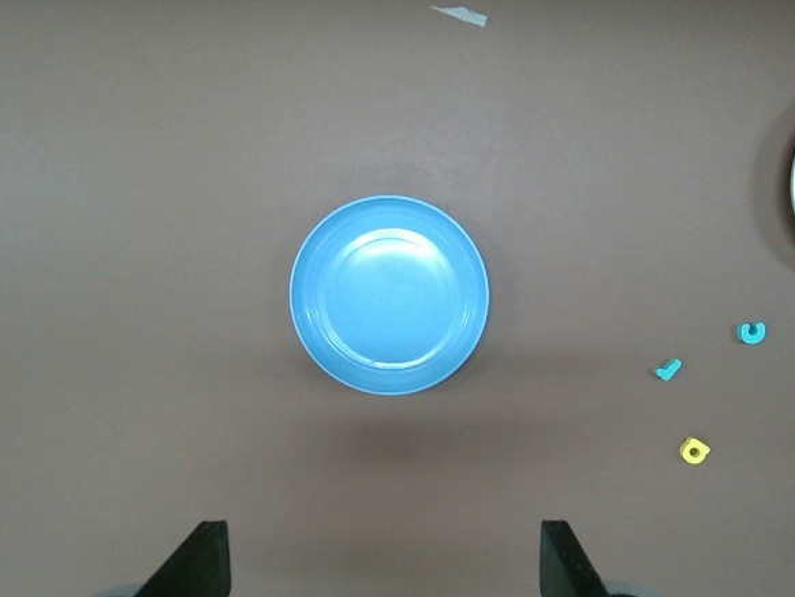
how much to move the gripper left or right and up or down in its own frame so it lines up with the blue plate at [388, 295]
2.2 cm left / 6.6 cm up

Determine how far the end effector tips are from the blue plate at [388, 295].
about 38.6 cm

